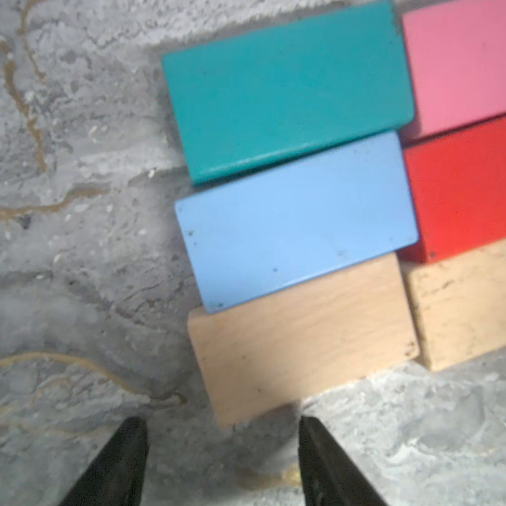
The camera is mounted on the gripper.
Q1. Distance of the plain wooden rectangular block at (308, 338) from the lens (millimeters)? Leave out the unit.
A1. 83

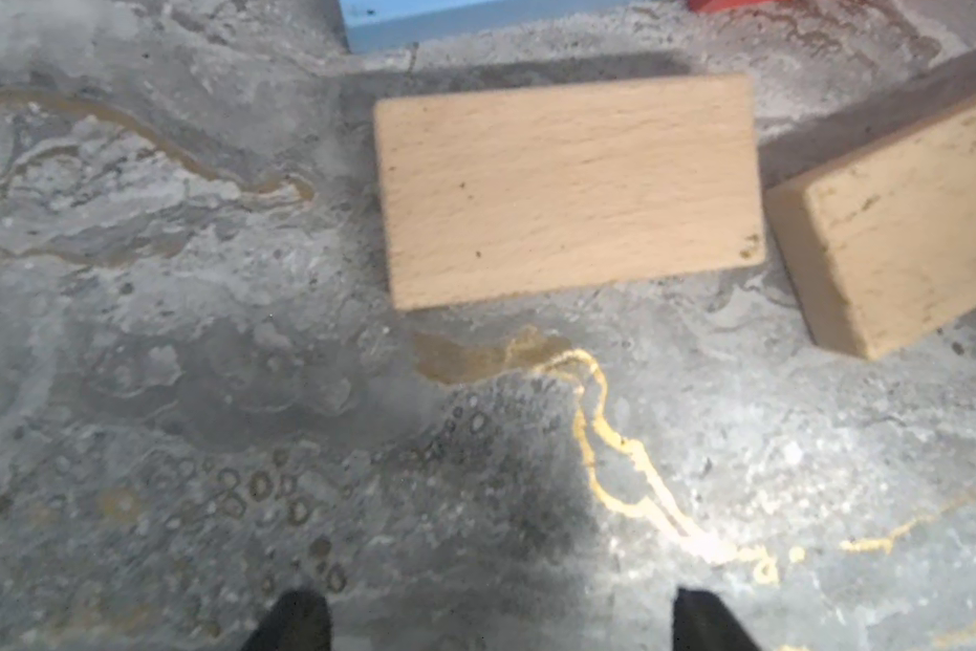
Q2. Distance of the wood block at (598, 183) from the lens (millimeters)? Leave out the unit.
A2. 107

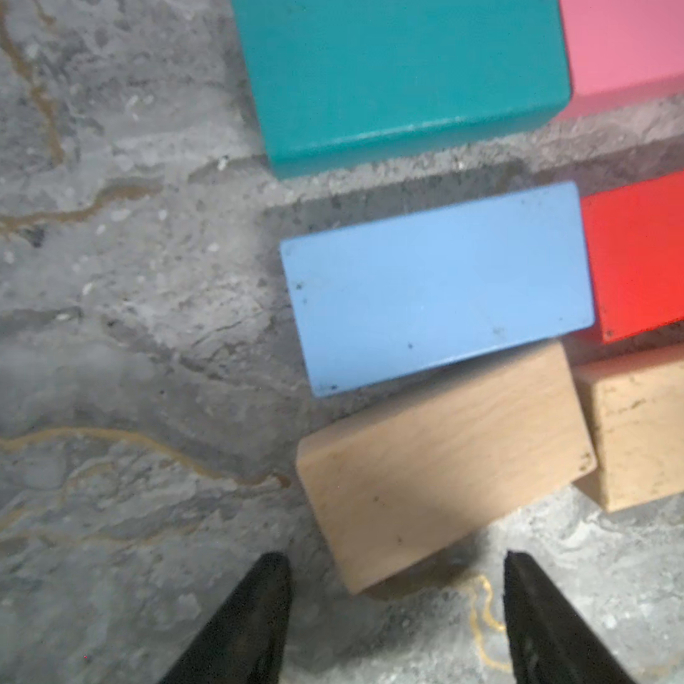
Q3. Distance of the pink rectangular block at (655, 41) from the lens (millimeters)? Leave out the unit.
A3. 84

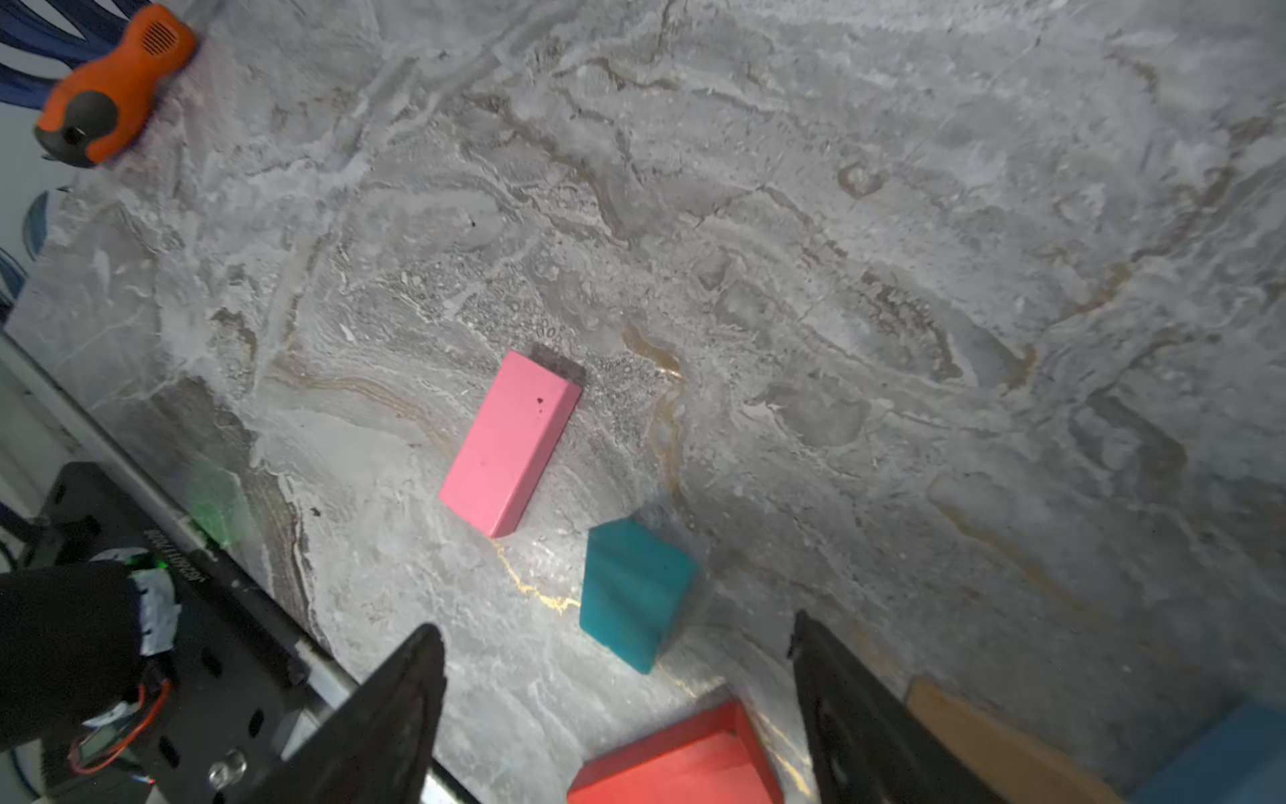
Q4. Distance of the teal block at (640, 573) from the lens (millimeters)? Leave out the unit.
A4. 145

